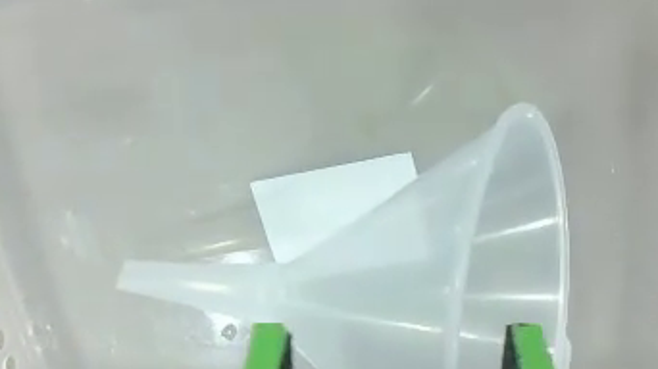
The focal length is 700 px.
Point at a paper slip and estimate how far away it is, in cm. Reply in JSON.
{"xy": [337, 195], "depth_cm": 21.2}
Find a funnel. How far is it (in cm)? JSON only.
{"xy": [433, 246], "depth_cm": 21.2}
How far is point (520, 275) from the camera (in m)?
0.212
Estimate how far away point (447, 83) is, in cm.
19.5
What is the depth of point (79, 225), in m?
0.227
